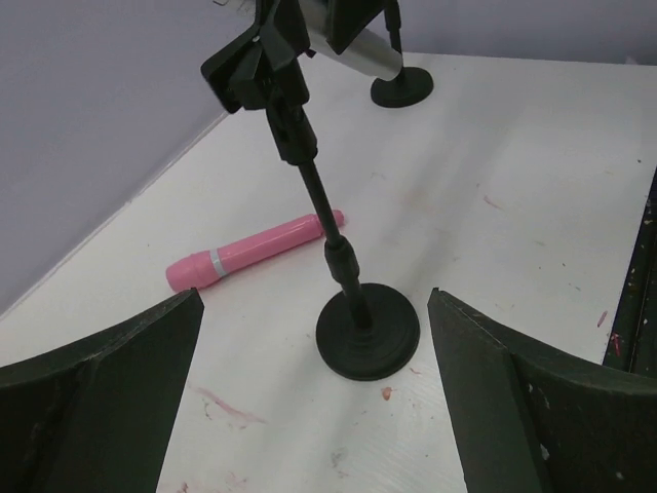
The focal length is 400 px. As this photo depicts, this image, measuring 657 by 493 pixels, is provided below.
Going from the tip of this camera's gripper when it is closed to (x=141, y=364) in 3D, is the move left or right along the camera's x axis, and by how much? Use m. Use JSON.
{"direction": "left", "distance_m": 0.043}

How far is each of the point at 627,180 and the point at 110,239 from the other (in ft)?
2.40

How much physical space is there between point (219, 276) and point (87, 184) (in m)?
0.32

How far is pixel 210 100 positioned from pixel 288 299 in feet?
1.68

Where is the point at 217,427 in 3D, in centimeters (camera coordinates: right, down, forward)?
(-11.5, 17.8, 40.3)

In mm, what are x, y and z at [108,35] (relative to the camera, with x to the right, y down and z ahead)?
(-342, -331, 610)

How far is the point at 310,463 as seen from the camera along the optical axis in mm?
361

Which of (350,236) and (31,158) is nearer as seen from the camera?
(350,236)

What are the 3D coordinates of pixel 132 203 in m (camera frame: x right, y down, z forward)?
(-0.341, -0.082, 0.688)

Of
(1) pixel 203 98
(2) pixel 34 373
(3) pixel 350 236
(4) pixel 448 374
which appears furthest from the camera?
(1) pixel 203 98

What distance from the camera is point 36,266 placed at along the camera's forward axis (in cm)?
61.8

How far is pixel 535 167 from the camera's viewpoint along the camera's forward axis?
0.52 m

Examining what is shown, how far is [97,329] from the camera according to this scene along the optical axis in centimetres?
52.5

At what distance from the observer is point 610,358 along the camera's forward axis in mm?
357

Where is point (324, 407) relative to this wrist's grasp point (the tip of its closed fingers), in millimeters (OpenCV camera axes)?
(0, 133, 241)

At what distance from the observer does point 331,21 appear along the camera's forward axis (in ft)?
0.92

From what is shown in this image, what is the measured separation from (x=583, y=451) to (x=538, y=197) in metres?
0.49

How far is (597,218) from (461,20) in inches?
19.08

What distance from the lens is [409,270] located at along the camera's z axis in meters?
0.47

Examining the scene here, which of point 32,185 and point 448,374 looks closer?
point 448,374

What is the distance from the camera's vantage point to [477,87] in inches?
26.06

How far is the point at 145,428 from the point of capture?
106 millimetres

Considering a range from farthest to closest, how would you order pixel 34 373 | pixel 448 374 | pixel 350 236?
pixel 350 236, pixel 448 374, pixel 34 373

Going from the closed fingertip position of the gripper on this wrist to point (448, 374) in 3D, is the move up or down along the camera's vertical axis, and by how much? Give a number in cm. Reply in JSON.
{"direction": "down", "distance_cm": 2.0}

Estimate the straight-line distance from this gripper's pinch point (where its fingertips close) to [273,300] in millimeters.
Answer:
346

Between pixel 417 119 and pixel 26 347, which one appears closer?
pixel 26 347

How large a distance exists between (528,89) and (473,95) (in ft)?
0.27
